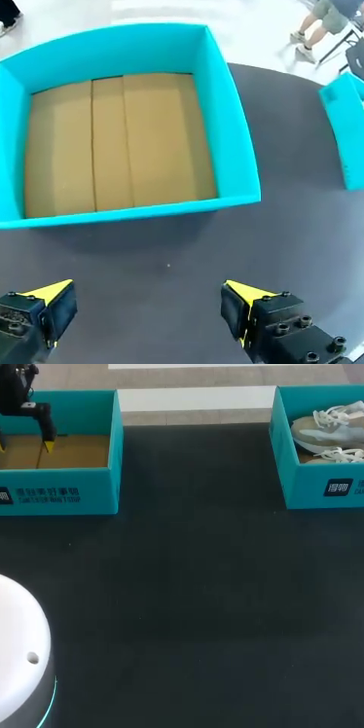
(1) how far past the empty teal box located at <113, 211> is the spot at pixel <173, 41>, depth-wise
Solution: 0.10 m
(2) how far past the spot at pixel <255, 336> is the spot at pixel <246, 207>, depth-wise
Solution: 0.31 m
(3) how far past the spot at pixel <45, 82> is the spot at pixel <323, 168>, depth-wise
Solution: 0.12 m
(4) Say the depth of the spot at pixel <66, 266>.
Solution: 0.30 m
(5) How far from the camera would you say the spot at pixel <124, 287> is?
Solution: 0.31 m
(6) Between the spot at pixel <173, 41> and the empty teal box located at <113, 211>, what's the distance?
Solution: 0.31 m
